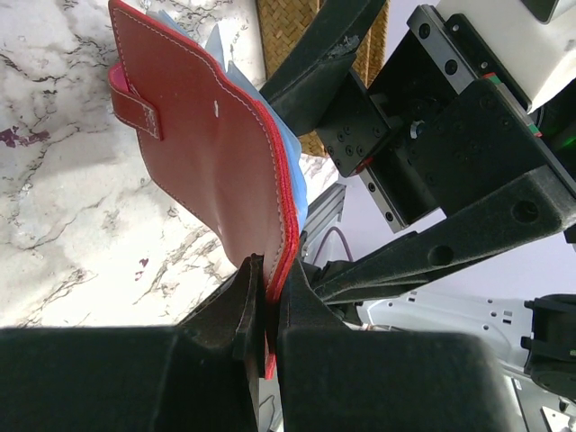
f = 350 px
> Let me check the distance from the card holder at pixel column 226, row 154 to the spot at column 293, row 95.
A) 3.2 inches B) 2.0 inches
B
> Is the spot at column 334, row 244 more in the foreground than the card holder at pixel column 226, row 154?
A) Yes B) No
B
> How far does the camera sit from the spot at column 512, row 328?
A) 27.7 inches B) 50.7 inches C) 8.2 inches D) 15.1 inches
D
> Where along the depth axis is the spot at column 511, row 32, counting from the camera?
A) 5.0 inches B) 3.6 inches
A
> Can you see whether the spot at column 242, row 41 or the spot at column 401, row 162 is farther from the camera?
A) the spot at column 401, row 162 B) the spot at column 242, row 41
B
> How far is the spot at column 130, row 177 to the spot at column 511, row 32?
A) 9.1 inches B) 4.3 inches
A
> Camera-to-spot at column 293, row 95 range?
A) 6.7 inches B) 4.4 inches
A
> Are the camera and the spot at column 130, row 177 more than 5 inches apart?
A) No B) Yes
B
